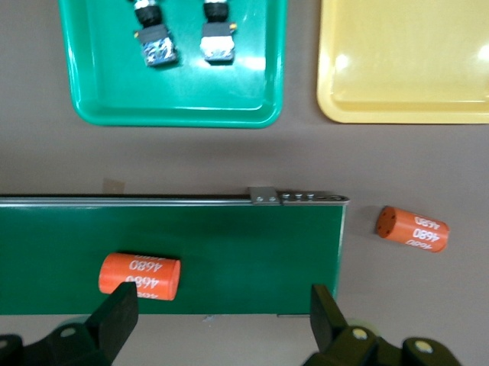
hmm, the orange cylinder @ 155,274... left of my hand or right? left
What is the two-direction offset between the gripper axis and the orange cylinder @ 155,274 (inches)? left by 3.5 inches, down by 2.3 inches
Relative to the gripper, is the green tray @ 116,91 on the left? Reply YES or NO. YES
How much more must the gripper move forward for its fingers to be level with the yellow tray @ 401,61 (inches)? about 8.7 inches
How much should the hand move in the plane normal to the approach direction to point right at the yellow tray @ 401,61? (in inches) right by 8.1 inches, up by 7.4 inches
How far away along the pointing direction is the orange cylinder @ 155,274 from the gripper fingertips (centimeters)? about 15.6 centimeters
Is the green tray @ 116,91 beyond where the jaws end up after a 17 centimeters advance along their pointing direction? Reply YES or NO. YES
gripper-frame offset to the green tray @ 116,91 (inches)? left by 5.9 inches, up by 5.9 inches, forward by 8.9 inches
